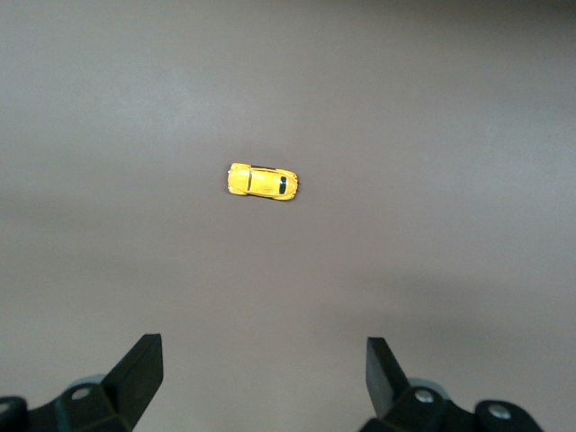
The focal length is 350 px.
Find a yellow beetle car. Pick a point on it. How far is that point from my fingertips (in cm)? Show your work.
Where the fingertips would meet: pixel (267, 344), depth ≈ 16.4 cm
Yellow beetle car: pixel (274, 184), depth ≈ 51.8 cm
Forward = object depth - fingertip depth = 51.8 - 16.4 = 35.4 cm
Right of the fingertips ≈ -1.2 cm
Down from the fingertips ≈ -10.9 cm
Total distance = √(forward² + right² + down²) = √(35.4² + (-1.2)² + (-10.9)²) = 37.1 cm
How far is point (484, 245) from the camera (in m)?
0.544
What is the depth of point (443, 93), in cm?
52.0
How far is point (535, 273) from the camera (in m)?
0.545
